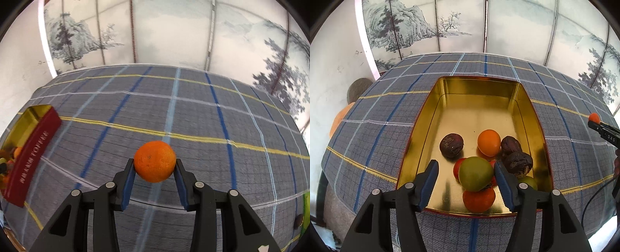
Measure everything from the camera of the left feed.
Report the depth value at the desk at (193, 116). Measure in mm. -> 218 mm
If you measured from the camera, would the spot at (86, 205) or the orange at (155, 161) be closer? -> The spot at (86, 205)
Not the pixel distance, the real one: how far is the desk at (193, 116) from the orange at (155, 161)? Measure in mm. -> 151 mm
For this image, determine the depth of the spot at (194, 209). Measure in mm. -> 63 mm
